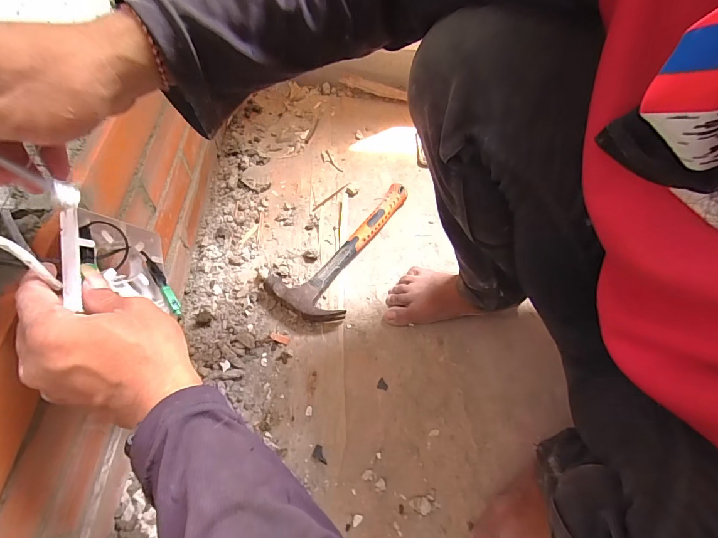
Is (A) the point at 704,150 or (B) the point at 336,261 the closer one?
(A) the point at 704,150

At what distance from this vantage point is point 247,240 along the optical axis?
2.025ft

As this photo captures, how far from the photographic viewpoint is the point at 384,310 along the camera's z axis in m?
0.58

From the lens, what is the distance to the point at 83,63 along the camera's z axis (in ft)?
0.60

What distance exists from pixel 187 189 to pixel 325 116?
1.212ft

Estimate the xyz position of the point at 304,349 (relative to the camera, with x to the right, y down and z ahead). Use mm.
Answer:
(-84, 121, 539)

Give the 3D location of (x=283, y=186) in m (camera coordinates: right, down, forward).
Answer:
(-0.146, -0.157, 0.683)

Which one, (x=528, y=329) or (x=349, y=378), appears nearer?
(x=349, y=378)

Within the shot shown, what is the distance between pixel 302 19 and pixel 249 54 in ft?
0.14

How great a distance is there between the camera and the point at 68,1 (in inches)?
12.96

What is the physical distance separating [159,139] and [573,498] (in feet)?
1.85

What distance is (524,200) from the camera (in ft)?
1.02

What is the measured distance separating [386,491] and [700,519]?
13.98 inches

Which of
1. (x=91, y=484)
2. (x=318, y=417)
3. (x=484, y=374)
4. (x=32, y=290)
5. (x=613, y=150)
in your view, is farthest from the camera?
(x=484, y=374)

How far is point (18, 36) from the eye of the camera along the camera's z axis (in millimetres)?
170

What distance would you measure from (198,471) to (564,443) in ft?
1.32

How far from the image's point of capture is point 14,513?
267 millimetres

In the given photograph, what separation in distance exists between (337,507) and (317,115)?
727 mm

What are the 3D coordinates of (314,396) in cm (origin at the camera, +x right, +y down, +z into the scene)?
(-6.5, 18.0, 50.9)

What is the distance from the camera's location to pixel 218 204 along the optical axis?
0.65m

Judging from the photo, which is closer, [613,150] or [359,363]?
[613,150]

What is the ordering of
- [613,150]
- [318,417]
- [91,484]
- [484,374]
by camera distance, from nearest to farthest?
[613,150] → [91,484] → [318,417] → [484,374]

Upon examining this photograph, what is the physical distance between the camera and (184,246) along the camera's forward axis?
1.852 feet
